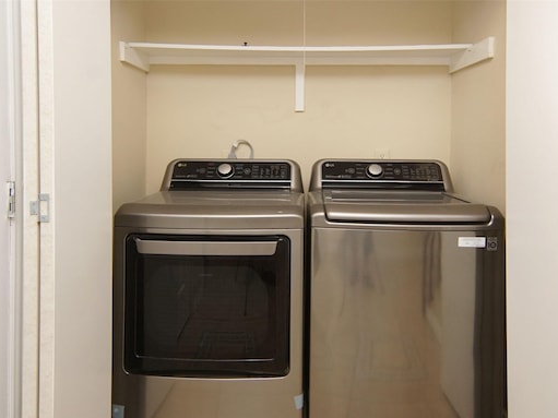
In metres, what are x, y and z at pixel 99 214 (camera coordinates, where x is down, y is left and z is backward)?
(0.02, 0.50, -1.38)

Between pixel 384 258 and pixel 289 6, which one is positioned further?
pixel 289 6

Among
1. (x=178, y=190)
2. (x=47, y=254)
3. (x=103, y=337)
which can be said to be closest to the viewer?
(x=47, y=254)

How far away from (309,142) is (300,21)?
1.90 feet

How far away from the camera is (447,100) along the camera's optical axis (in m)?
2.32

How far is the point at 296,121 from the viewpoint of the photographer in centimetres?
235

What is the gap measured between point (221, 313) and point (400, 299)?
586mm

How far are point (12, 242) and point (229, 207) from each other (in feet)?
2.14

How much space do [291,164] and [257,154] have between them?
295 mm

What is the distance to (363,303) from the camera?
1.59 metres

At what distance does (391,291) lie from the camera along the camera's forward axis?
158 centimetres

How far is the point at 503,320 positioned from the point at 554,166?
61cm

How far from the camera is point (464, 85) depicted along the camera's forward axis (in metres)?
2.14

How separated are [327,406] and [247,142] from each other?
1251mm

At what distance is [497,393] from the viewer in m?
1.58

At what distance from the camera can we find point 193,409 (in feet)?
5.32

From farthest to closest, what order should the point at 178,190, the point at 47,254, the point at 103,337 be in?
the point at 178,190, the point at 103,337, the point at 47,254

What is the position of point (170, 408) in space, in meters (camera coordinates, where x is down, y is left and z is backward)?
(0.66, 0.36, -1.62)

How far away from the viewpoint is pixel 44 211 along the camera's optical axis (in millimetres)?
1115

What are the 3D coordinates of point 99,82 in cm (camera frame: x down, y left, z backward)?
(-35, 50, -137)

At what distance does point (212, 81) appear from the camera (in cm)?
236

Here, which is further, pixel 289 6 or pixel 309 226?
pixel 289 6

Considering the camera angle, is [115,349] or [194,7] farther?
[194,7]
